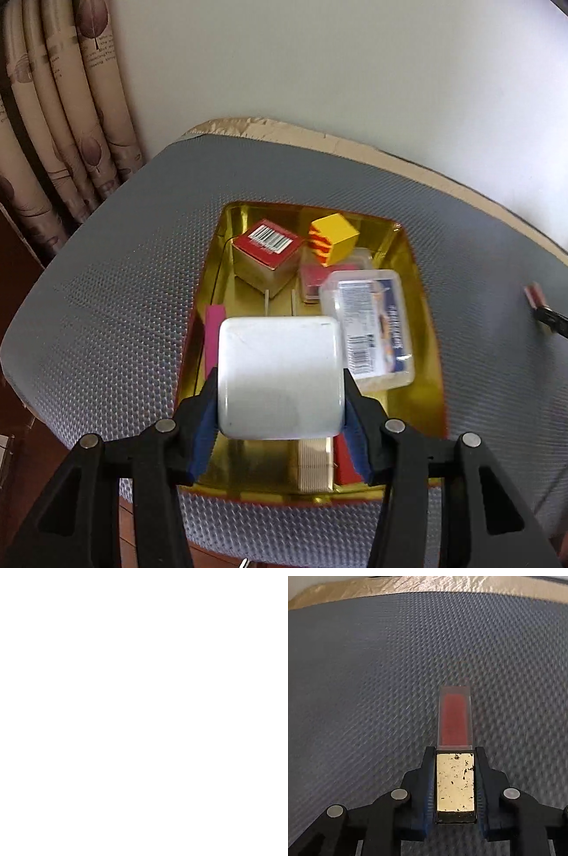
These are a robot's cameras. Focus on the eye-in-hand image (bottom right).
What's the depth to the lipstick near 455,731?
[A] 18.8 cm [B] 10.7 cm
B
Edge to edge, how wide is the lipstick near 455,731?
1.7 cm
